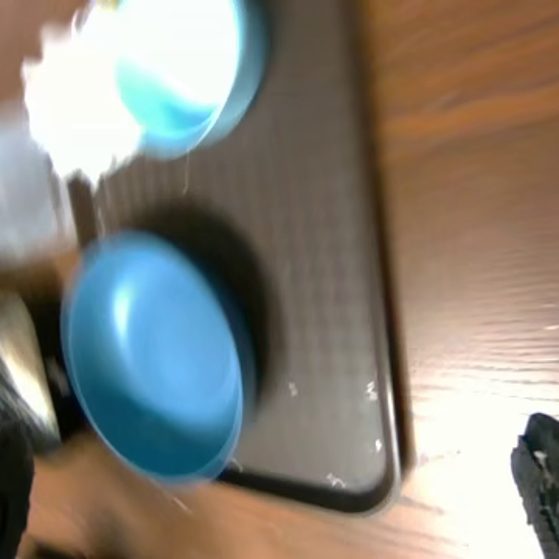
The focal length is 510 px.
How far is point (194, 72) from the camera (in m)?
0.383
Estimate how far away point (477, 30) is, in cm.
27.6
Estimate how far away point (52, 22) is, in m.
0.472
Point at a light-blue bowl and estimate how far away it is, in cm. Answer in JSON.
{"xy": [157, 359], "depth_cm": 45.9}
